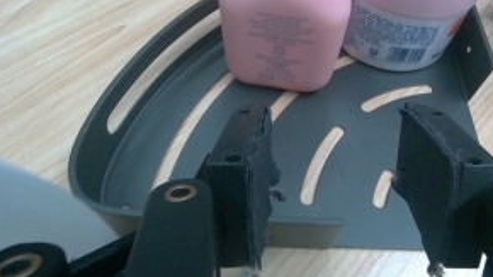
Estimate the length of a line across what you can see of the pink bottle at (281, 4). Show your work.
True size ≈ 6.6 cm
Opposite edges: (220, 4), (349, 4)
Size in the image = 349 − 220 = 129 px
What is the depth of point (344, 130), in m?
0.233
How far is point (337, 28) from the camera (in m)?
0.192
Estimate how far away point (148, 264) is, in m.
0.055
